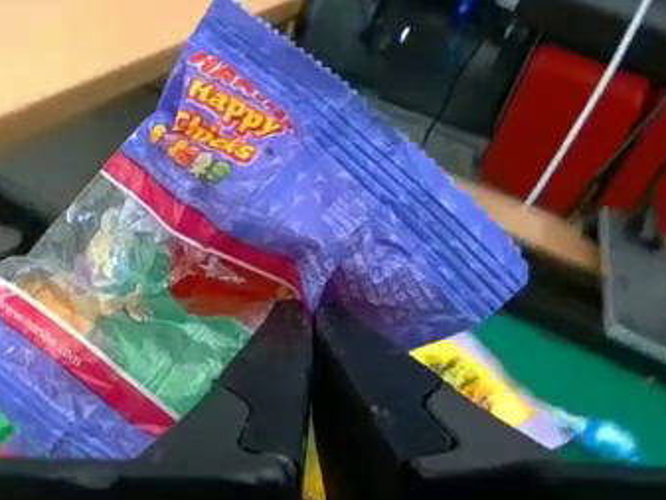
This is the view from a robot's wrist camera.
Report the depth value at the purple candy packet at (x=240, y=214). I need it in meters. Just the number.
0.107
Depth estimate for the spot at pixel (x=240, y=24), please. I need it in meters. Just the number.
0.110
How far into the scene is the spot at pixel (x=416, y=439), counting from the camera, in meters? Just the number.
0.063
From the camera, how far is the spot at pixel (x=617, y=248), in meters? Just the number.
0.500
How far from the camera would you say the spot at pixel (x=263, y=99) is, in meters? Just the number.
0.109
